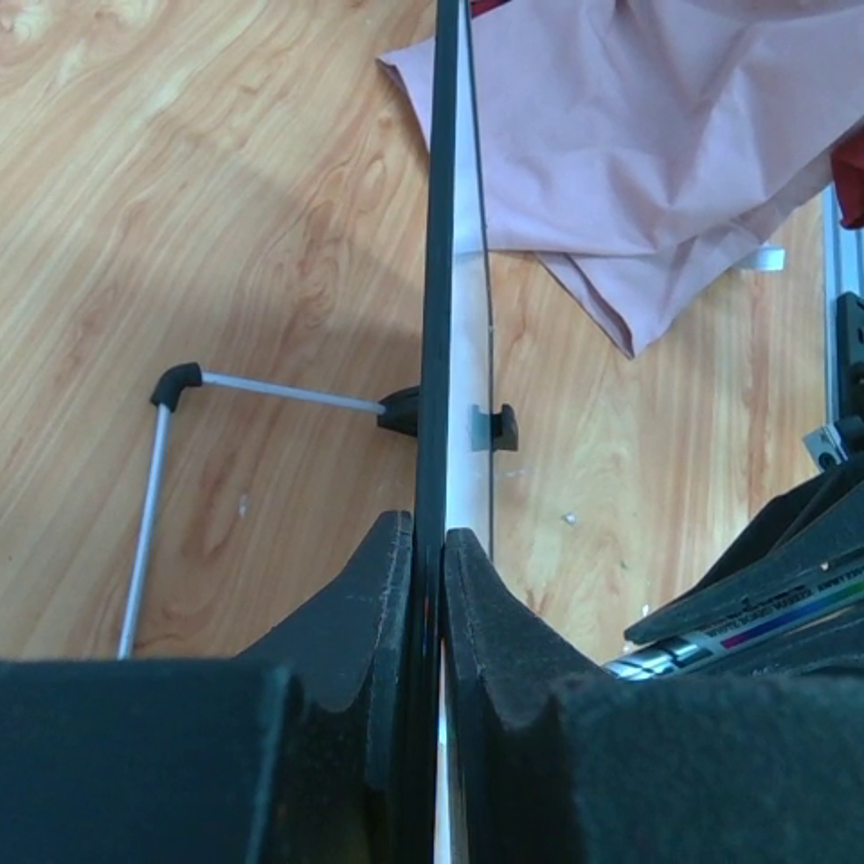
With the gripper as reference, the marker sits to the right.
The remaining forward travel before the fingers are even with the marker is 1.1 centimeters.
